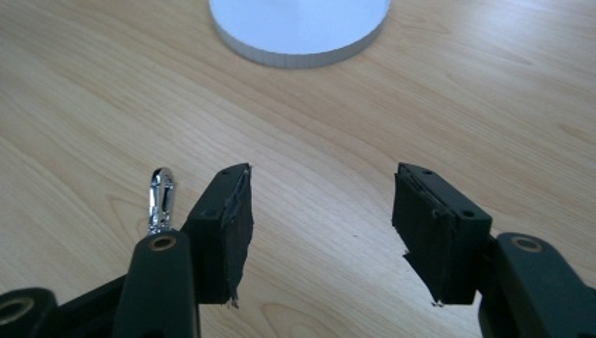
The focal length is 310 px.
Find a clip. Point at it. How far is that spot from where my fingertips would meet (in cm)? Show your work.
Where the fingertips would meet: at (321, 186), depth ≈ 11.2 cm
Clip: at (160, 199), depth ≈ 20.1 cm
Ahead = object depth − fingertip depth = 20.1 − 11.2 = 8.9 cm
Right of the fingertips ≈ -9.9 cm
Down from the fingertips ≈ 1.4 cm
Straight-line distance = √(ahead² + right² + down²) = √(8.9² + (-9.9)² + 1.4²) = 13.4 cm
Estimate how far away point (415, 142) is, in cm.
22.9
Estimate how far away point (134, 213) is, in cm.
20.6
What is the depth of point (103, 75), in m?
0.261
